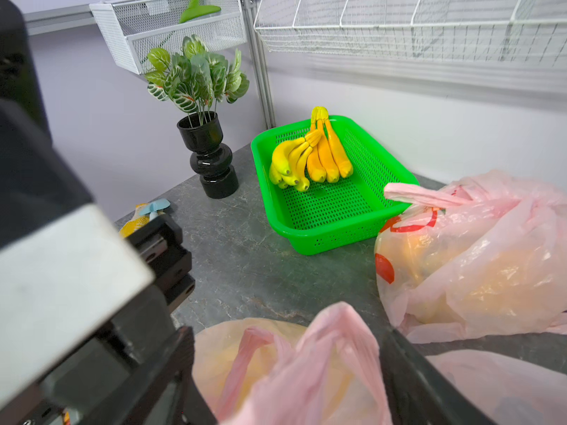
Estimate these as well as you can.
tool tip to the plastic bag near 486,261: 26.1 centimeters
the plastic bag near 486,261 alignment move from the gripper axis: 21.0 centimeters to the right, 7.2 centimeters down
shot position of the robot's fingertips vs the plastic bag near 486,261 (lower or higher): lower
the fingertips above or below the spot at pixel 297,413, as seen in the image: above
